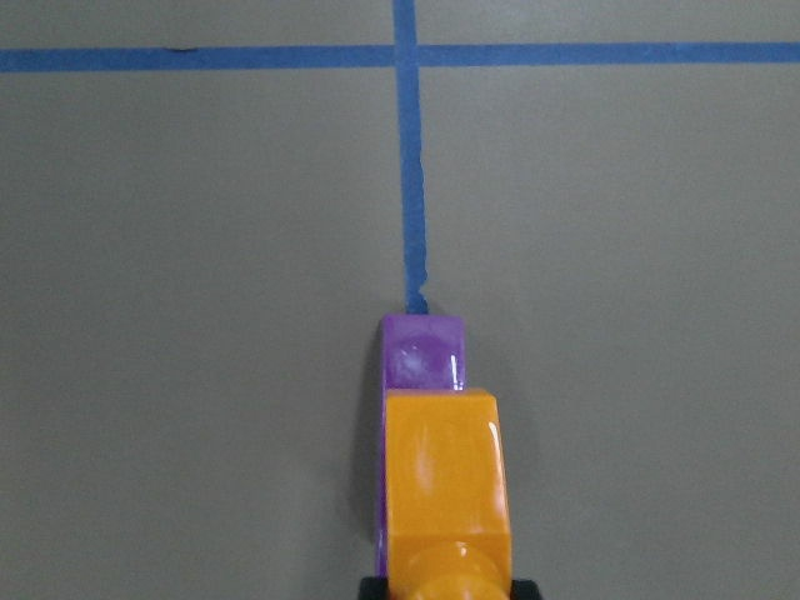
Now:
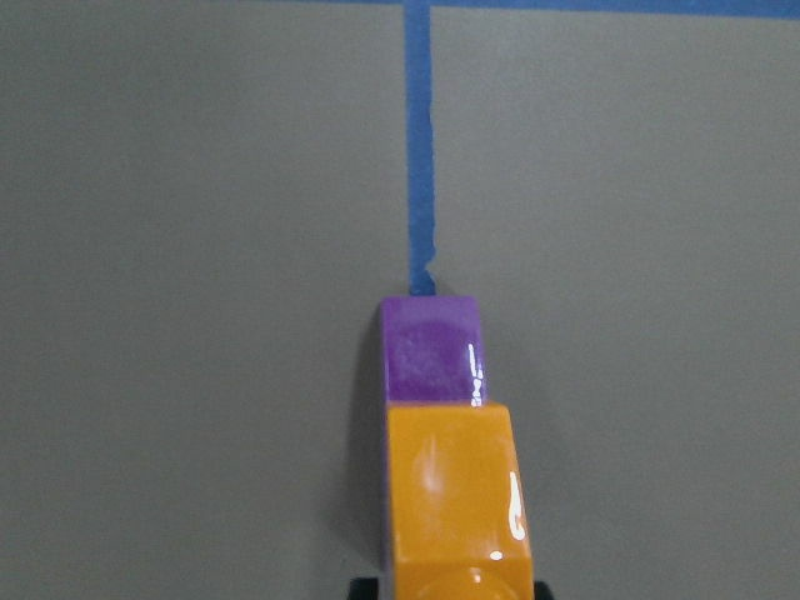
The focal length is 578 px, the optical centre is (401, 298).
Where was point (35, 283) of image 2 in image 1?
[97, 311]
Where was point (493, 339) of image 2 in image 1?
[478, 349]
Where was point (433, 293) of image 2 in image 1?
[425, 311]
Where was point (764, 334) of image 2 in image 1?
[715, 340]
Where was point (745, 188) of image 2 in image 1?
[697, 213]
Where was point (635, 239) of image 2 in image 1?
[600, 261]
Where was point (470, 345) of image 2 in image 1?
[454, 358]
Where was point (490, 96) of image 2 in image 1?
[472, 142]
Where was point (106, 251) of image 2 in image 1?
[154, 283]
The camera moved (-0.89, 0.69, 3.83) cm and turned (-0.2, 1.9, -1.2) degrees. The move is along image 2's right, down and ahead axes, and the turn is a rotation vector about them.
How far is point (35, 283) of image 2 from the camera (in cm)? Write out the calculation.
Same point in image 1: (97, 311)
Lens distortion: small
With the camera's turn undone = (97, 311) rotated by (0.2, -1.9, 1.2) degrees = (72, 303)
Disparity in x = 72 − 35 = 37 px
Pixels from centre = 72 − 401 = -329 px
Depth = (focal length × move right − pixels from centre × move ahead) ÷ disparity = (578 × (-0.89) − (-329) × 3.83) ÷ 37 = (-514.42 − (-1260.07)) ÷ 37 = 745.65 ÷ 37 = 20.2 cm
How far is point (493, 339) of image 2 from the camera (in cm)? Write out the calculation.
Same point in image 1: (478, 349)
Lens distortion: small
With the camera's turn undone = (478, 349) rotated by (0.2, -1.9, 1.2) degrees = (457, 348)
Disparity in x = 457 − 493 = -36 px
Pixels from centre = 457 − 401 = 56 px
Depth = (focal length × move right − pixels from centre × move ahead) ÷ disparity = (578 × (-0.89) − 56 × 3.83) ÷ (-36) = (-514.42 − 214.48) ÷ (-36) = -728.9 ÷ (-36) = 20.2 cm
